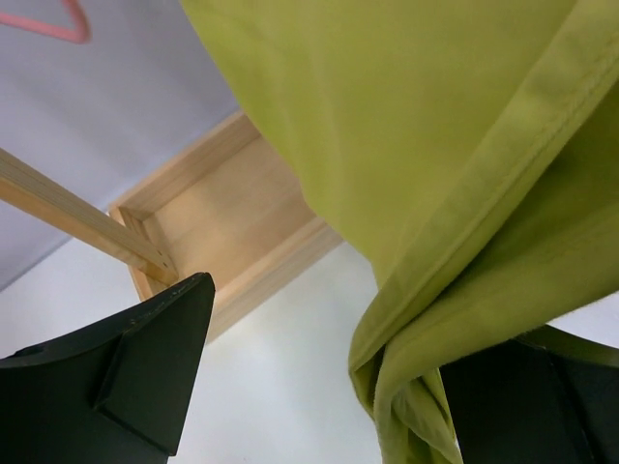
Please compute the straight-line distance between pixel [224, 275] and pixel [132, 169]. Give it in cm. Answer in a sentence.
Pixel [224, 275] and pixel [132, 169] are 27.1 centimeters apart.
Depth difference? pixel [224, 275] vs. pixel [334, 349]. Give it in cm. Answer in a sentence.
Pixel [224, 275] sits deeper in the scene than pixel [334, 349], by 7.5 centimeters.
Is the camera more than 10 centimeters away from pixel [569, 377]? True or false?
false
